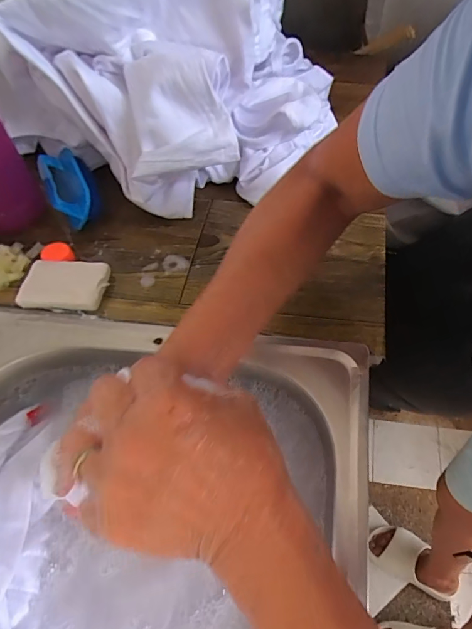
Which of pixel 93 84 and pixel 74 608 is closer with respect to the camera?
pixel 74 608

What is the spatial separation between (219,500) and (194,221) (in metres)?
0.402

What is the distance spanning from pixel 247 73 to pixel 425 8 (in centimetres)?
90.1

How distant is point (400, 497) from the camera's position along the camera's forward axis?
40.36 inches

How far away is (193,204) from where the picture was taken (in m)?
0.554

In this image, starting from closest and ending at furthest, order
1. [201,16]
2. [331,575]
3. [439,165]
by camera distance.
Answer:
[331,575] < [439,165] < [201,16]

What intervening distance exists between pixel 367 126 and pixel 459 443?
3.703ft

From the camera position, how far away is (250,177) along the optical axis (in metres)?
0.531

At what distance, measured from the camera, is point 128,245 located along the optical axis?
1.678 ft

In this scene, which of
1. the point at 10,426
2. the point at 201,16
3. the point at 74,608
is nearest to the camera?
the point at 74,608

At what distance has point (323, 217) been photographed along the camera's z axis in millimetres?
340

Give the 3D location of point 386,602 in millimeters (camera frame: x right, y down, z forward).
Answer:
(372, 714, 878)

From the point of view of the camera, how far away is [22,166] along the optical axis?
19.54 inches

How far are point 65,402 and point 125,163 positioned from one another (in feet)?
0.898

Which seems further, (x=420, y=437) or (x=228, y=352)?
(x=420, y=437)

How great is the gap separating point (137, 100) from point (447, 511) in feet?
2.467

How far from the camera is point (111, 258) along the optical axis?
49.9 cm

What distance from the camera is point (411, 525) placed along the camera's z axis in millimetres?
970

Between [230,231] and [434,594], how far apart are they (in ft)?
3.284

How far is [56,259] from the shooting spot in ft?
1.593

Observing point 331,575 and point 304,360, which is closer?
point 331,575

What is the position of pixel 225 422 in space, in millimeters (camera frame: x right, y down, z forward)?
(-3, 55, 198)

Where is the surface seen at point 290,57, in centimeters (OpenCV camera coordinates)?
(8.2, -34.0, 58.9)
